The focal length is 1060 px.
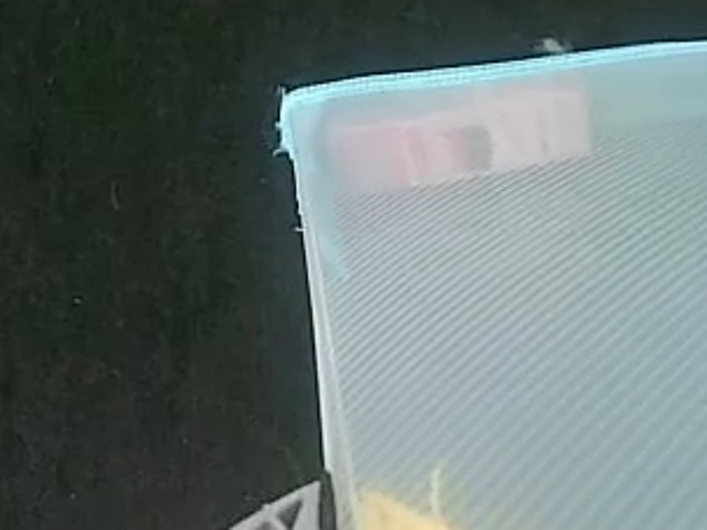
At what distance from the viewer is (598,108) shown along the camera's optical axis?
0.247m

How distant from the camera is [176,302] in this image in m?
0.254

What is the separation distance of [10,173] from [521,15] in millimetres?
122

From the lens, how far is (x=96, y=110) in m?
0.250

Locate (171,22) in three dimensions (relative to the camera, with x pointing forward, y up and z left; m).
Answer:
(0.249, 0.054, 0.040)

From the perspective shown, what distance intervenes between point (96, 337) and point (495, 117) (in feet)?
0.349

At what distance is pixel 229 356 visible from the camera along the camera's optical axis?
0.834 feet

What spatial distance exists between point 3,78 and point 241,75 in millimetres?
53

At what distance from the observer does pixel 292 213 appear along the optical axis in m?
0.252

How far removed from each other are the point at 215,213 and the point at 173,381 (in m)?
0.041

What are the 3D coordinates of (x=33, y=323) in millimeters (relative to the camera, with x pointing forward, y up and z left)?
(255, -14, 74)

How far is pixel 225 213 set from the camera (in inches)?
9.93

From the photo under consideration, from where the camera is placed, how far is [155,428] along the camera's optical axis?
25.6 centimetres

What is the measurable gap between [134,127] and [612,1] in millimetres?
113

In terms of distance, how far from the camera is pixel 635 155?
0.799 feet

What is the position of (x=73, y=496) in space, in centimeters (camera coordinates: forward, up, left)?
(25.7, -5.6, 6.7)

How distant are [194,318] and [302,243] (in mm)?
31

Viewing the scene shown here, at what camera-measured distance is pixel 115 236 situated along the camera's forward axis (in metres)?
0.253
